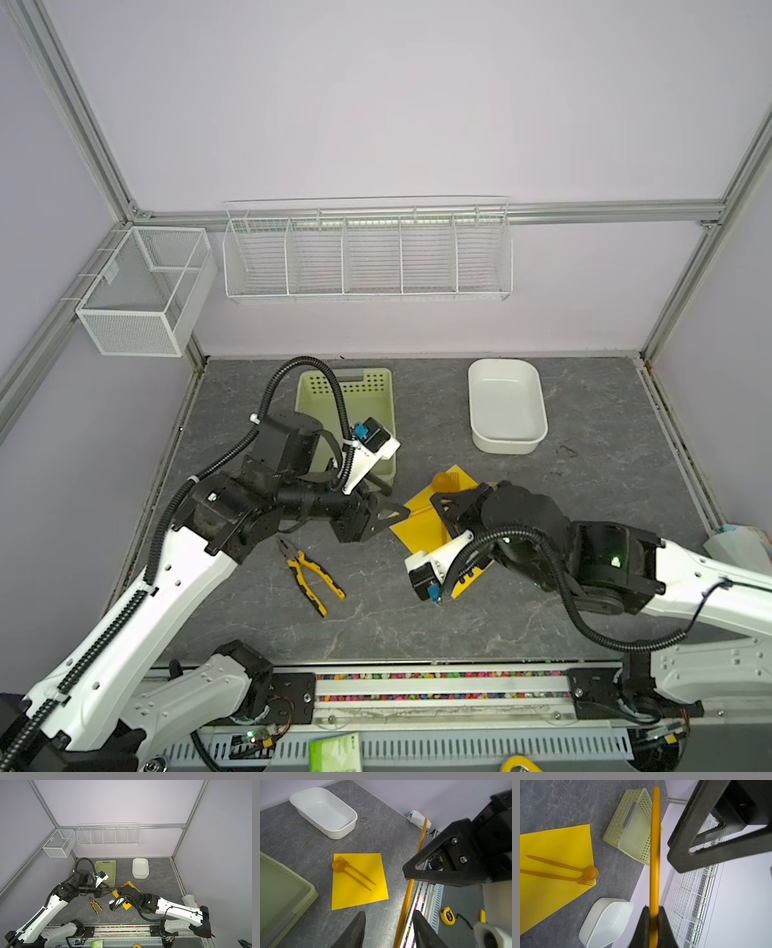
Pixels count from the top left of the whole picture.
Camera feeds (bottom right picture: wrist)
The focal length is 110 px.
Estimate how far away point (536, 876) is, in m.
0.236
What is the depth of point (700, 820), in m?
0.064
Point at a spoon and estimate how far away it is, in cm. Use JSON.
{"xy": [590, 872], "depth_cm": 33.9}
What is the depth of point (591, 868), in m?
0.343
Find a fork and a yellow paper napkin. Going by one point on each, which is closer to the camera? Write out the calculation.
Fork: pixel (585, 881), depth ≈ 34.3 cm
Yellow paper napkin: pixel (527, 900), depth ≈ 23.3 cm
Comparison: 23.3 < 34.3
Answer: yellow paper napkin
